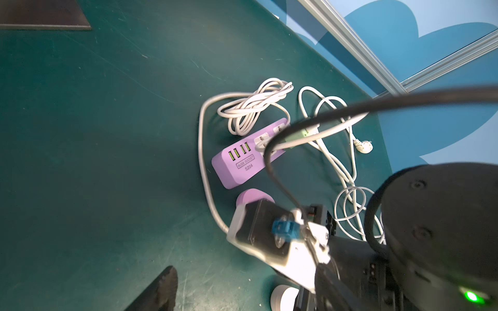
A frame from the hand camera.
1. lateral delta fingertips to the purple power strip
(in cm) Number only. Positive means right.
-1.0
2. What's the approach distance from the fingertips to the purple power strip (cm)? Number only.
14.1
